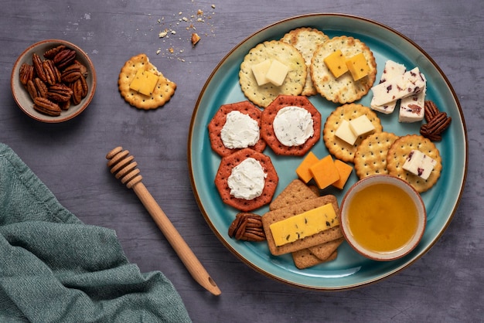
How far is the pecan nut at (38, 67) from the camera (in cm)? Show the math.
Endpoints: (34, 53), (42, 80)
Physical span ≈ 2.6 cm
Span in pixels = sqrt((42 - 34)^2 + (80 - 53)^2) = 28 px
Focal length ≈ 700 px
Distance = focal length * physical span / span in pixels = 700 * 2.6 / 28 = 65.0 cm
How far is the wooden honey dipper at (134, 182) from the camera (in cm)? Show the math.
Endpoints: (110, 150), (220, 291)
Physical span ≈ 16.1 cm
Span in pixels = sqrt((220 - 110)^2 + (291 - 150)^2) = 179 px
Distance = focal length * physical span / span in pixels = 700 * 16.1 / 179 = 63.0 cm
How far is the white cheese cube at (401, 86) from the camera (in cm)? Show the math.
Endpoints: (371, 104), (423, 80)
Physical span ≈ 5.1 cm
Span in pixels = sqrt((423 - 371)^2 + (104 - 80)^2) = 57 px
Distance = focal length * physical span / span in pixels = 700 * 5.1 / 57 = 62.6 cm
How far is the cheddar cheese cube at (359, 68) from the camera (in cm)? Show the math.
Endpoints: (353, 56), (363, 77)
Physical span ≈ 2.2 cm
Span in pixels = sqrt((363 - 353)^2 + (77 - 56)^2) = 23 px
Distance = focal length * physical span / span in pixels = 700 * 2.2 / 23 = 67.0 cm
